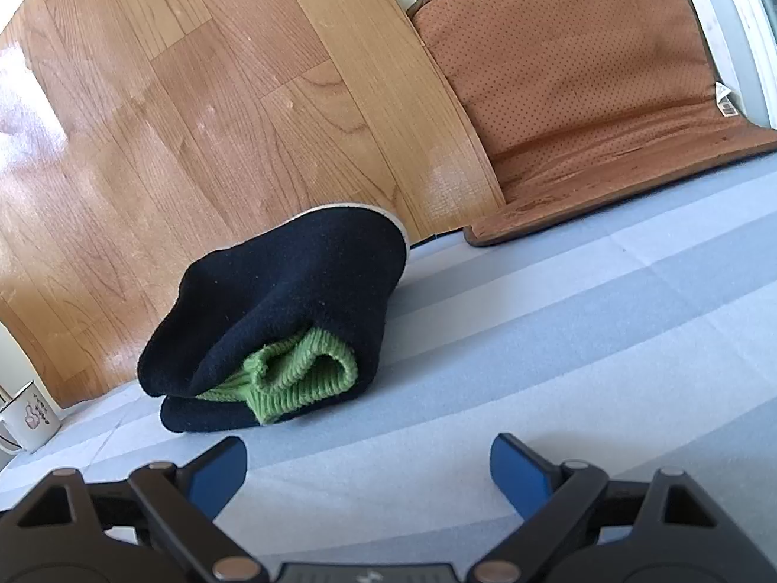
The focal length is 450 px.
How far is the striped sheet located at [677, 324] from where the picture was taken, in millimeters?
Close to 178 mm.

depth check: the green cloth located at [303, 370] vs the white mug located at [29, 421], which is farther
The white mug is deeper.

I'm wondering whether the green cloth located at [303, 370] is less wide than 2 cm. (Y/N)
N.

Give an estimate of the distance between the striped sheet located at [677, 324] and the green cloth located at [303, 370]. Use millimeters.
About 194 mm.

